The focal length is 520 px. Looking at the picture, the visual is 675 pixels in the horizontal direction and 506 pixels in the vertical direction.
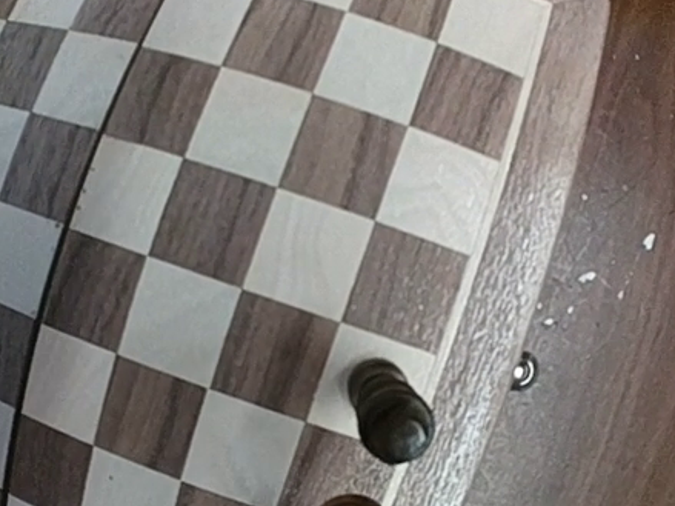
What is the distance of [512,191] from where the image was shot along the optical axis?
0.493ft

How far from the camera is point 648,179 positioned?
0.18 metres

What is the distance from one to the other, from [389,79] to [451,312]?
0.07m

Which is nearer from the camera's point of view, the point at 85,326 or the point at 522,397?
the point at 85,326

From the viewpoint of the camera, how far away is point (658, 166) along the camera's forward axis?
17.9 centimetres

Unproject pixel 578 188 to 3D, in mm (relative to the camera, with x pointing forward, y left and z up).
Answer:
(177, -89, 25)

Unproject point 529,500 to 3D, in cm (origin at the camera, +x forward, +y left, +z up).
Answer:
(16.8, -7.2, -9.1)

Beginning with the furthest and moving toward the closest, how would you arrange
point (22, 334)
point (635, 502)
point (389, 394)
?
point (635, 502)
point (22, 334)
point (389, 394)

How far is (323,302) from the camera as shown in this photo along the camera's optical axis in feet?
0.48

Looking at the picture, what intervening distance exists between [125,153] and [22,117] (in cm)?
4.2

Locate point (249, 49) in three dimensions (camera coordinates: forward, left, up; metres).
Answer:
(0.150, 0.027, 0.063)

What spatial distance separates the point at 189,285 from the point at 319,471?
2.60 inches

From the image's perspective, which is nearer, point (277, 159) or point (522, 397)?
point (277, 159)

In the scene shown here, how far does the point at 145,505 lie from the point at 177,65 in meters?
0.14

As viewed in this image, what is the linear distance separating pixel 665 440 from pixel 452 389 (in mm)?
108

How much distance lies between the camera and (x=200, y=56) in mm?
150

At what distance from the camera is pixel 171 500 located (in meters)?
0.14

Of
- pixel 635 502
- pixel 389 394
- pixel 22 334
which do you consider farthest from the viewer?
pixel 635 502

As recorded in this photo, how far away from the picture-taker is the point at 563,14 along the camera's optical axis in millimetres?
156

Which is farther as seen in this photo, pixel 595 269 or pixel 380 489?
pixel 595 269

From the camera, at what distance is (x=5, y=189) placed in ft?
0.47

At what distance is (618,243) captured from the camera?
0.18 metres

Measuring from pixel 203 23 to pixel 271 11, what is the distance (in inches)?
0.85
